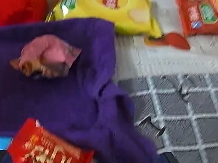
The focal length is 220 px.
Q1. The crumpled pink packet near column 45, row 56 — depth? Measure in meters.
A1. Roughly 0.256 m

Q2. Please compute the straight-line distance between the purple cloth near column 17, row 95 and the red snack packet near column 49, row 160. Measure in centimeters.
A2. Roughly 13.3 cm

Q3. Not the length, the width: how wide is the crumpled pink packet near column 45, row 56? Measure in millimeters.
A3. Roughly 63 mm

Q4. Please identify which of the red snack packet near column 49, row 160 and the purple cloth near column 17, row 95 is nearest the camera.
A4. The red snack packet

